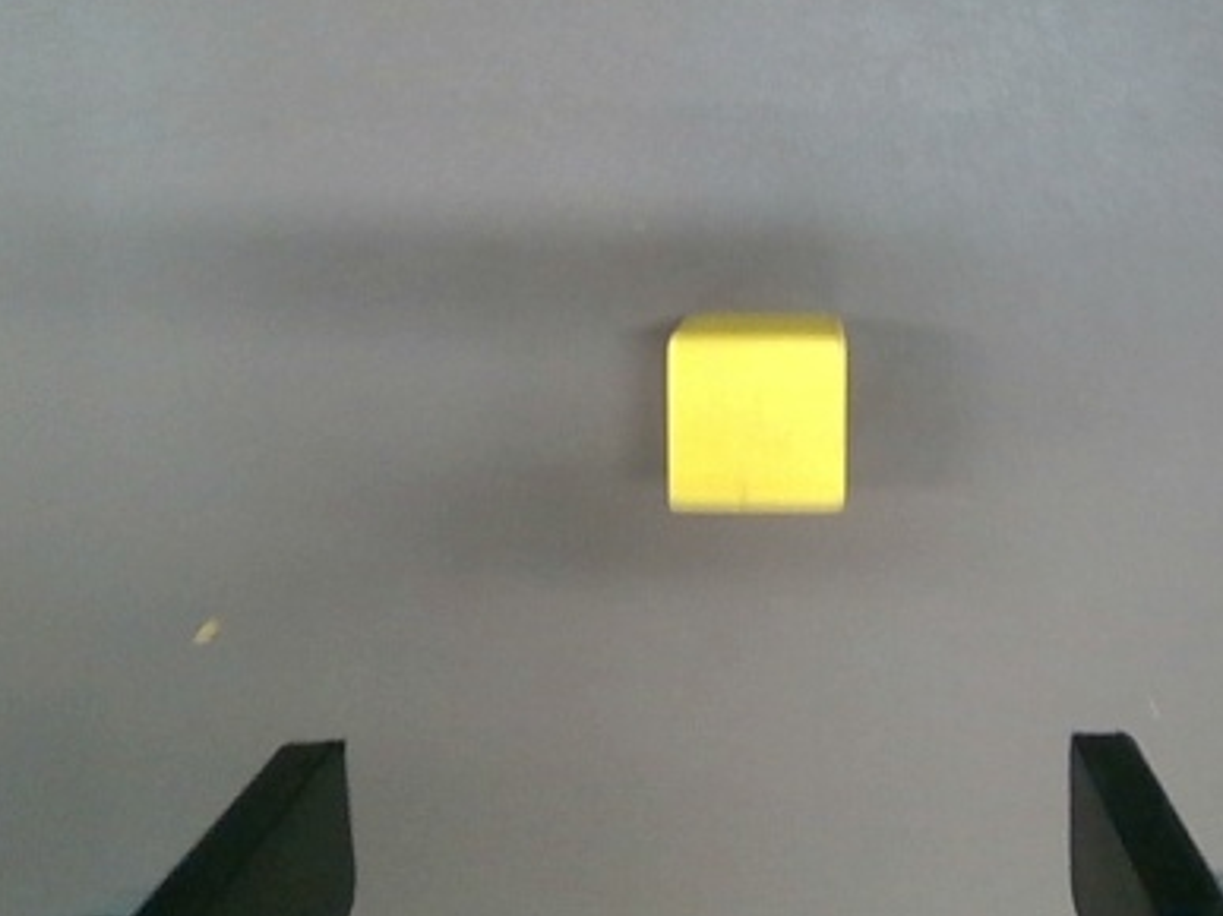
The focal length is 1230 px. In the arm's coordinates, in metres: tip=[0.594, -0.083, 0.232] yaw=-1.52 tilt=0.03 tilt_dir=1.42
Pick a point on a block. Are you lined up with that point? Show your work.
Block: at (756, 412)
Going straight down, the gripper lands at: (765, 460)
Offset right in the image ≈ -0.002 m
Offset up in the image ≈ 0.013 m
Image right, in the arm's axes = (cos(yaw), sin(yaw)) = (cos(-1.52), sin(-1.52)) = (0.051, -0.999)
Image up, in the arm's axes = (-sin(yaw), cos(yaw)) = (0.999, 0.051)
Move = offset right · image right + offset up · image up = -0.002 · (0.051, -0.999) + 0.013 · (0.999, 0.051) = (0.013, 0.003) m
Goal = tip + move = (0.594, -0.083) + (0.013, 0.003) = (0.607, -0.080) m
Length of the move = √(0.013² + 0.003²) = 0.013 m
Lined up (within 0.02 m)? 0.013 < 0.02, so yes
